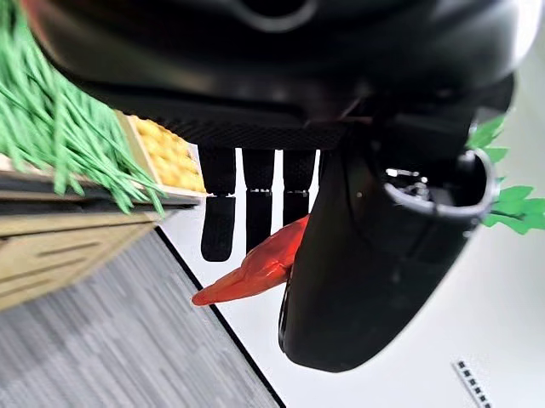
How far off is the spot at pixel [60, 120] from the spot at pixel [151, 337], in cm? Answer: 111.0cm
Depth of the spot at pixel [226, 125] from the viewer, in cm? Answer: 6.9cm
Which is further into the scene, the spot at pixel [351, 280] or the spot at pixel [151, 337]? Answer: the spot at pixel [151, 337]
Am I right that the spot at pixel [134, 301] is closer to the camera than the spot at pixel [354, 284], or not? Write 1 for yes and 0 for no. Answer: 0
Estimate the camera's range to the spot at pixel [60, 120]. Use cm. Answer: 33.8cm
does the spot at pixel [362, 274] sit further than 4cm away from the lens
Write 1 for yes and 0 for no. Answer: 1
